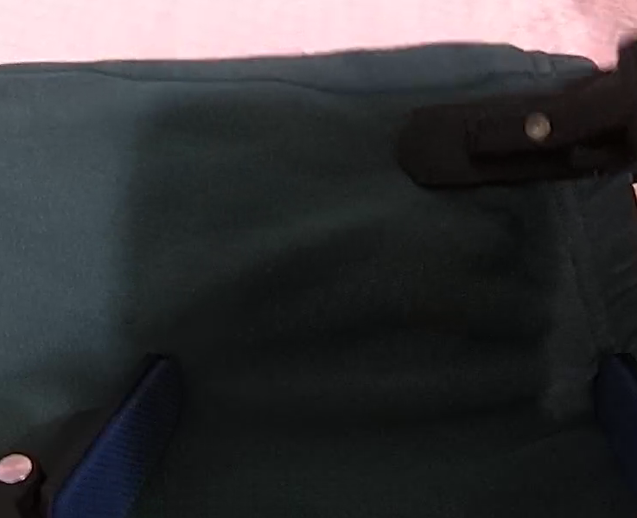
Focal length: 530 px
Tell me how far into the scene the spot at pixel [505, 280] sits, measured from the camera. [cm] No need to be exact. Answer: 11 centimetres
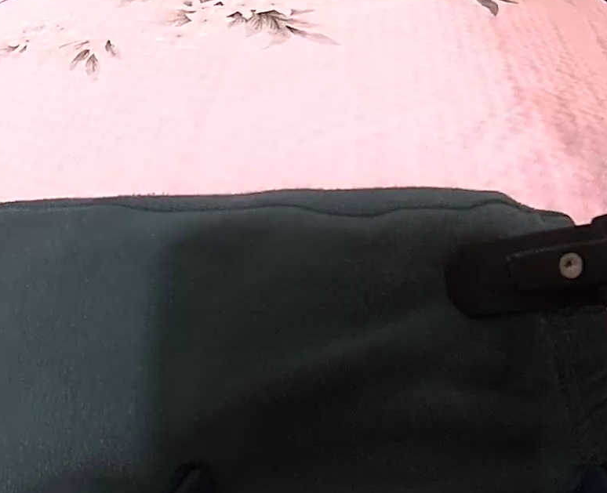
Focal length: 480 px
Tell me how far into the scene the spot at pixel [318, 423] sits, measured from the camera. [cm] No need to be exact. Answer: 11 centimetres
